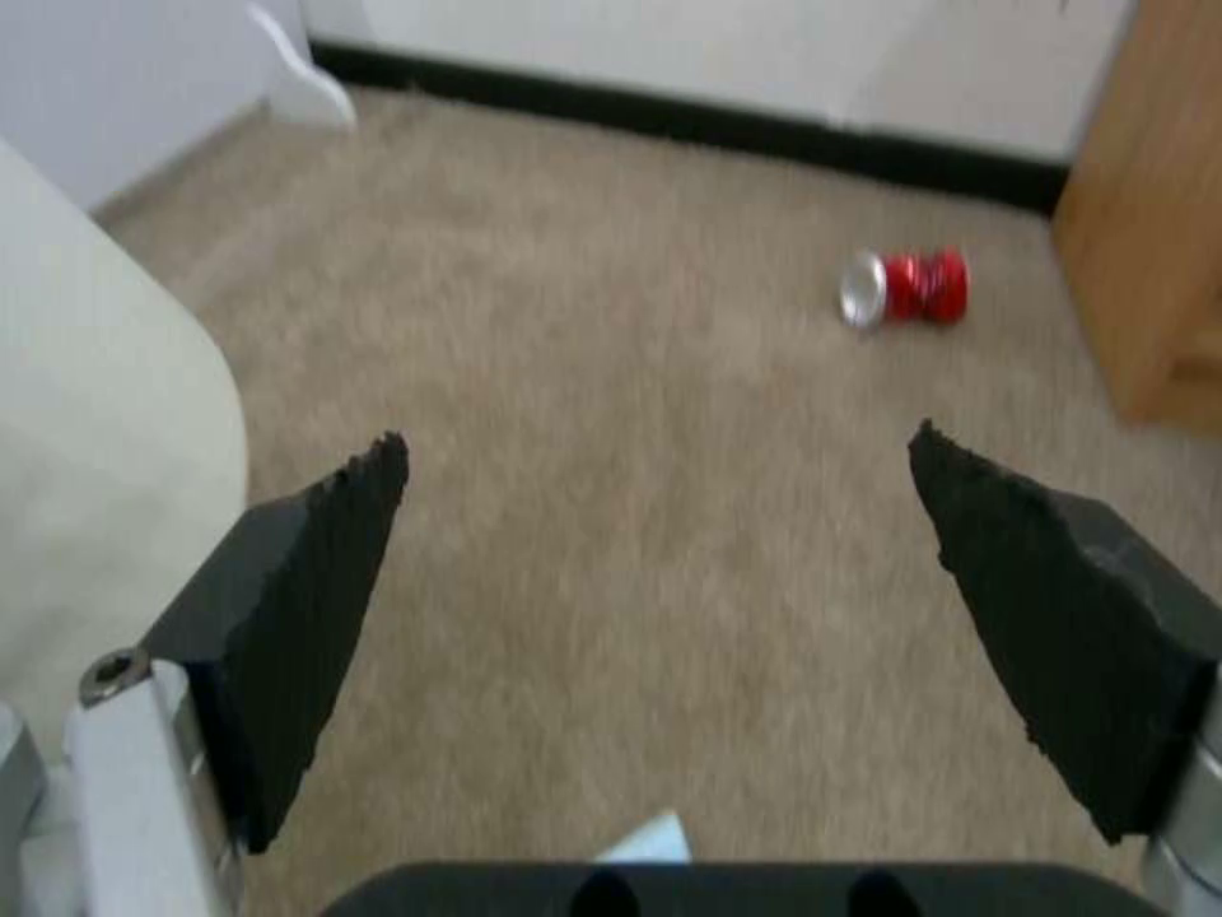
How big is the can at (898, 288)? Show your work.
True size ~ 12.2 cm
Edges: (840, 290), (969, 286)
Size in pixels = sqrt((969 - 840)**2 + (290 - 286)**2) = 129 px
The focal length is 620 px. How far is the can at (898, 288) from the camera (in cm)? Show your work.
Distance = focal length * true size / size in pixels = 620 * 12.2 / 129 = 58.6 cm
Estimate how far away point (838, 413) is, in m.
0.558
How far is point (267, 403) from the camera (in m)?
0.547
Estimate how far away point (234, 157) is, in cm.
82.5
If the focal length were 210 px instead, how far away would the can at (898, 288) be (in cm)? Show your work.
Distance = focal length * true size / size in pixels = 210 * 12.2 / 129 = 19.9 cm
